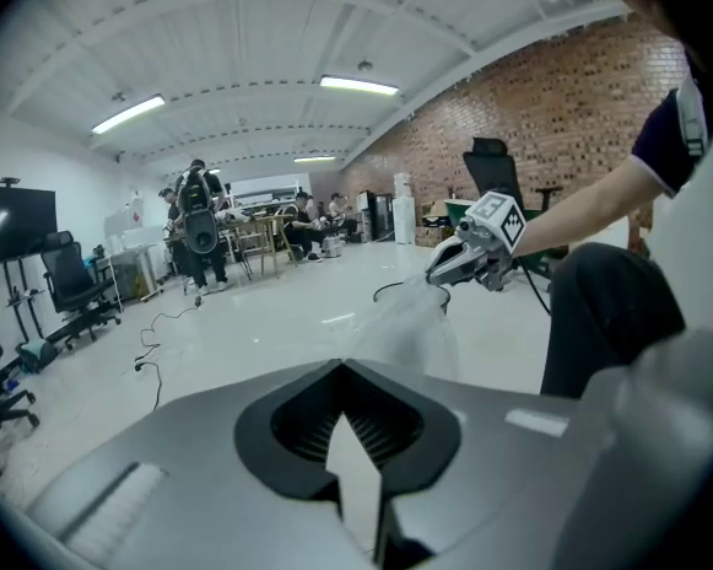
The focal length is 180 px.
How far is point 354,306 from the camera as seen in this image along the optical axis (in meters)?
1.152

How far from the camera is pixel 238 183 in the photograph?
14.426 ft

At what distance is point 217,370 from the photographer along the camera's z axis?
0.645m

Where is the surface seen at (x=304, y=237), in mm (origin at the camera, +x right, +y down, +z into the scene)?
(-801, -736, 2752)

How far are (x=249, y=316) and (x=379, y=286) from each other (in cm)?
96.9

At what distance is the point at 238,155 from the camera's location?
383.3 cm

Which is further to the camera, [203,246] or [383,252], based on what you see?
[383,252]

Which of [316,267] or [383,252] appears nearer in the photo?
[316,267]

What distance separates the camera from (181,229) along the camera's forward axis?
154.8 cm

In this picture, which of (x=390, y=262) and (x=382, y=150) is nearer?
(x=390, y=262)

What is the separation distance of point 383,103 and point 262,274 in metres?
4.018

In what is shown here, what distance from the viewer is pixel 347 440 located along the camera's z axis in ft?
1.295

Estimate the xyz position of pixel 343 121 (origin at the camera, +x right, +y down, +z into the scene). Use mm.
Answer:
(-260, -3783, 3375)

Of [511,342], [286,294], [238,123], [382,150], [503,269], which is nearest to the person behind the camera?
[503,269]

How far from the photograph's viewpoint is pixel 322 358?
723mm

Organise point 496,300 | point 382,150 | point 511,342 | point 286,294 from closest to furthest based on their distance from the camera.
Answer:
point 511,342
point 496,300
point 286,294
point 382,150

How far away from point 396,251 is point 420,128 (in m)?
2.338

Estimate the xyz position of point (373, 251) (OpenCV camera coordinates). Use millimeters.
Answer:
(286, -557, 3018)

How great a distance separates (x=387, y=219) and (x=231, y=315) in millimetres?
3572

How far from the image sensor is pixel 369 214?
427.8cm

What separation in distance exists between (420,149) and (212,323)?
3.874 meters

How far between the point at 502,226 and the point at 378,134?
15.981 feet

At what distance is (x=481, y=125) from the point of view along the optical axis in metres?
1.720
